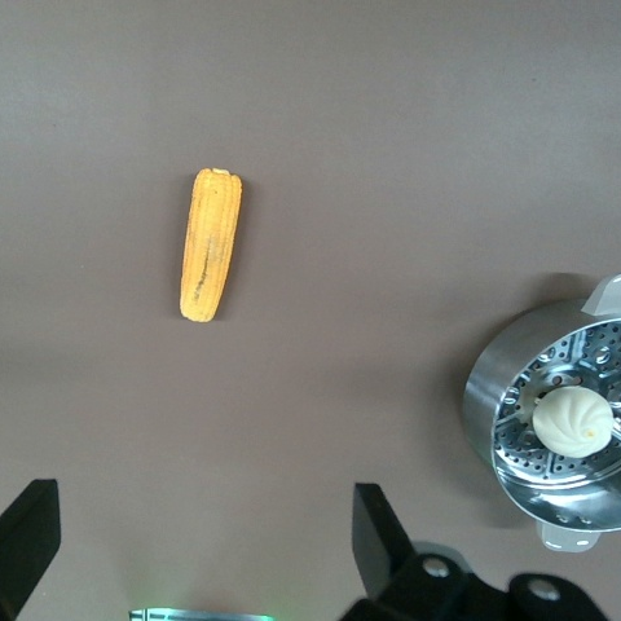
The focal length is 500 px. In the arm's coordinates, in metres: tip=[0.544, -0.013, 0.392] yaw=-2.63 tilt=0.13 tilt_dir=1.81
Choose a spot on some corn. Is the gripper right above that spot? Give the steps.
Corn: pixel (216, 193)
Going straight down, the gripper lands at: (242, 282)
Offset right in the picture: about -0.022 m
Offset up in the picture: about 0.095 m
Picture right, in the arm's axes = (cos(yaw), sin(yaw)) = (cos(-2.63), sin(-2.63)) = (-0.872, -0.490)
Picture up, in the arm's axes = (-sin(yaw), cos(yaw)) = (0.490, -0.872)
Move = offset right * picture right + offset up * picture up = -0.022 * (-0.872, -0.490) + 0.095 * (0.490, -0.872) = (0.066, -0.072) m
Target = tip + move = (0.544, -0.013) + (0.066, -0.072) = (0.610, -0.085) m
Length of the move = sqrt(0.066^2 + (-0.072)^2) = 0.098 m
Lined up (within 0.02 m)? 0.098 >= 0.02, so no
